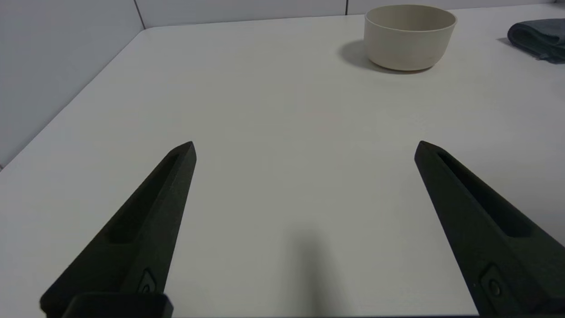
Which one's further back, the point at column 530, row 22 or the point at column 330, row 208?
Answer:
The point at column 530, row 22
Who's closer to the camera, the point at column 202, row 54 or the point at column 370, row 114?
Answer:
The point at column 370, row 114
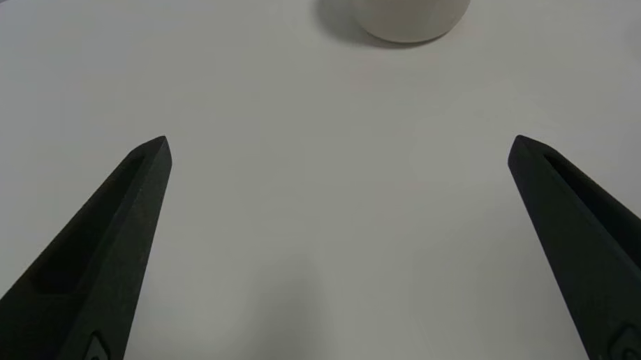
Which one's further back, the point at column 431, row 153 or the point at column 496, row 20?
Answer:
The point at column 496, row 20
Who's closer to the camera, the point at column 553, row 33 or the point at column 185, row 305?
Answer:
The point at column 185, row 305
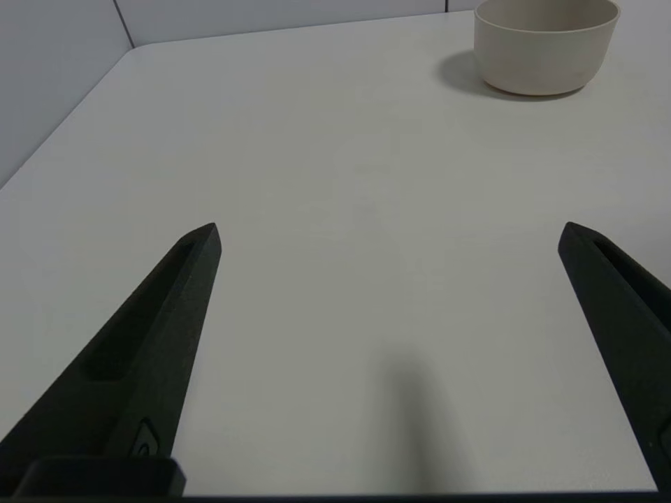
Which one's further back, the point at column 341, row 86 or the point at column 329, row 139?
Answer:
The point at column 341, row 86
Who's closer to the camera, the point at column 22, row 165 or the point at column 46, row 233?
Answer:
The point at column 46, row 233
